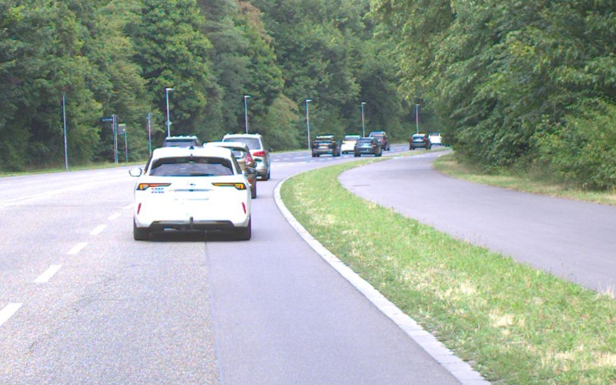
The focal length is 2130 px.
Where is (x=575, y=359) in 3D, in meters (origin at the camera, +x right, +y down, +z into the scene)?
(1.77, 1.10, 14.23)

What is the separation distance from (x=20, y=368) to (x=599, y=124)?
32.2m

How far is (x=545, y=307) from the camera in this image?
59.0 feet

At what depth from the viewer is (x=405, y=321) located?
17.7 m

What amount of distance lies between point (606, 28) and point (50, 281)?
2697cm

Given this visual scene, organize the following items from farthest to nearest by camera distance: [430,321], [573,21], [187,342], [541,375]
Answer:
[573,21], [430,321], [187,342], [541,375]

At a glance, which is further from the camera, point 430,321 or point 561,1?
point 561,1

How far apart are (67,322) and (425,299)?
12.1 ft

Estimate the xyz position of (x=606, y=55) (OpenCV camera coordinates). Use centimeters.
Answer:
(656, -298, 4709)

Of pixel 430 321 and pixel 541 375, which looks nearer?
pixel 541 375

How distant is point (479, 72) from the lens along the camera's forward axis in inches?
2764

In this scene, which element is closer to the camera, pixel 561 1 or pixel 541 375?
pixel 541 375

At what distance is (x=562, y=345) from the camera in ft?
49.6

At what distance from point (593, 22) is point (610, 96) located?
18.6 feet

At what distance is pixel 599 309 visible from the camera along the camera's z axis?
17589mm

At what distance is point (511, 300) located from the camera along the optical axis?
18.9 m

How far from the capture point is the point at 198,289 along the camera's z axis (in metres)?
20.9

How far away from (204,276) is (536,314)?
20.4 feet

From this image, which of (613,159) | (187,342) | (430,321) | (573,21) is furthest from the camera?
(573,21)

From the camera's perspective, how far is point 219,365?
46.1ft

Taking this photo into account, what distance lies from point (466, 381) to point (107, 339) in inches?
137

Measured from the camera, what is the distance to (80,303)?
19292mm

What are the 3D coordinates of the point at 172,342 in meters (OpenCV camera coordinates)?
(-0.98, 1.09, 15.50)
